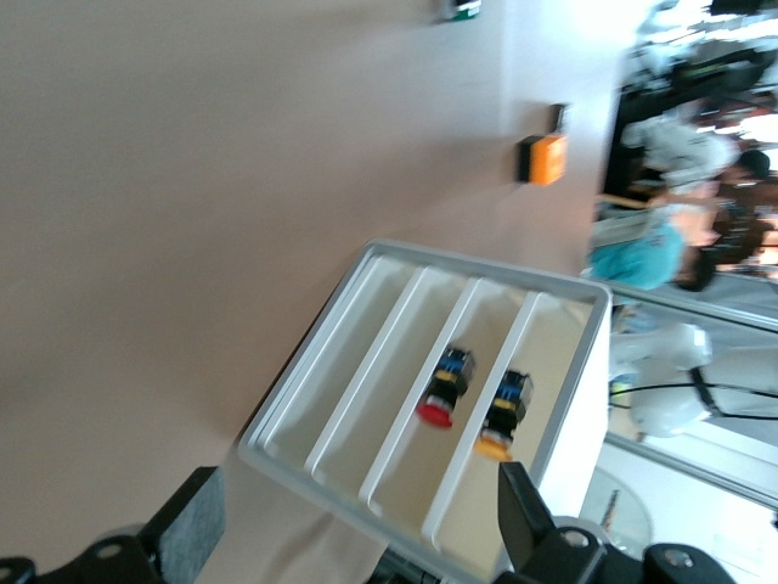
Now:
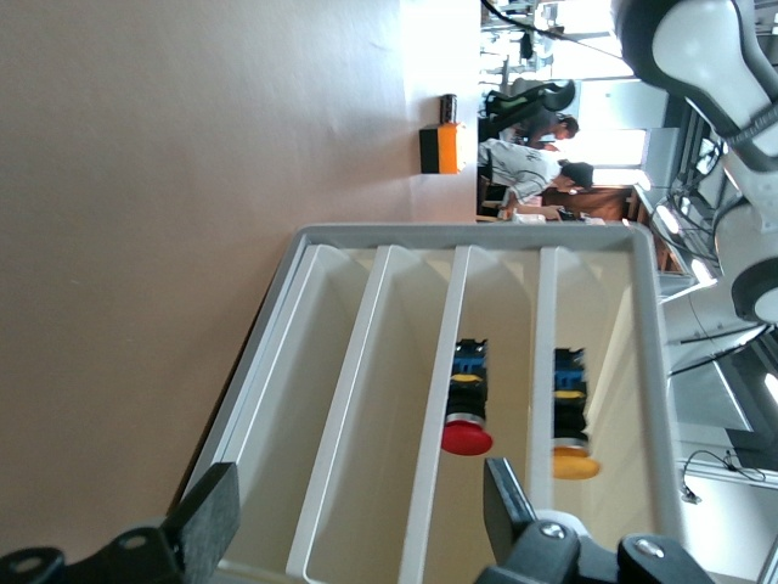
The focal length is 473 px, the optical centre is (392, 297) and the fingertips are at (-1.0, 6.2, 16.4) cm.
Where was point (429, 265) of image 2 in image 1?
[454, 286]
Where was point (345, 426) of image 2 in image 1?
[363, 389]
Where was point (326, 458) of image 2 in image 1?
[344, 406]
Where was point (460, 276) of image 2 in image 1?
[463, 303]
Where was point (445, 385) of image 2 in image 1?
[427, 378]
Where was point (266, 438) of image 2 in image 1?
[320, 383]
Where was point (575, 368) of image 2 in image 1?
[518, 386]
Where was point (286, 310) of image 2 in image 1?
[347, 300]
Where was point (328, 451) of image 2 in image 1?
[345, 403]
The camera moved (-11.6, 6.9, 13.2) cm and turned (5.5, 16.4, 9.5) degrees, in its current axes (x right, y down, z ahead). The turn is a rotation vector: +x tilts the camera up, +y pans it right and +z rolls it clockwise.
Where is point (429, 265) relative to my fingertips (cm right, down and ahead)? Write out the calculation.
Same point in image 1: (454, 286)
Lens distortion: small
Corrected for the turn = (454, 286) rotated by (-5.5, -16.4, -9.5) degrees = (319, 333)
Shift in x = 319 - 429 = -110 px
Pixels from centre = 319 - 392 = -73 px
Depth = (focal length * move right - pixels from centre * move ahead) / shift = (473 * (-11.6) - (-73) * 13.2) / (-110) = (-5486.8 - (-963.6)) / (-110) = -4523.2 / (-110) = 41.1 cm
Right of the camera = (x - centre x) * depth / focal length = (429 - 392) * 41.1 / 473 = 3.2 cm
Down from the camera = (y - centre y) * depth / focal length = (265 - 297) * 41.1 / 473 = -2.8 cm
Offset = (right, down, depth) - fingertips = (3.2, -2.8, 41.1) - (-1.0, 6.2, 16.4) = (4.2, -9.0, 24.7) cm
Between the fingers? no
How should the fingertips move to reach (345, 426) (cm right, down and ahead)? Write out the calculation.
Same point in image 1: (363, 389)
Lens distortion: small
Corrected for the turn = (363, 389) rotated by (-5.5, -16.4, -9.5) degrees = (240, 460)
Shift in x = 240 - 345 = -105 px
Pixels from centre = 240 - 392 = -152 px
Depth = (focal length * move right - pixels from centre * move ahead) / shift = (473 * (-11.6) - (-152) * 13.2) / (-105) = (-5486.8 - (-2006.4)) / (-105) = -3480.4 / (-105) = 33.1 cm
Right of the camera = (x - centre x) * depth / focal length = (345 - 392) * 33.1 / 473 = -3.3 cm
Down from the camera = (y - centre y) * depth / focal length = (426 - 297) * 33.1 / 473 = 9.0 cm
Offset = (right, down, depth) - fingertips = (-3.3, 9.0, 33.1) - (-1.0, 6.2, 16.4) = (-2.3, 2.8, 16.7) cm
Between the fingers? no
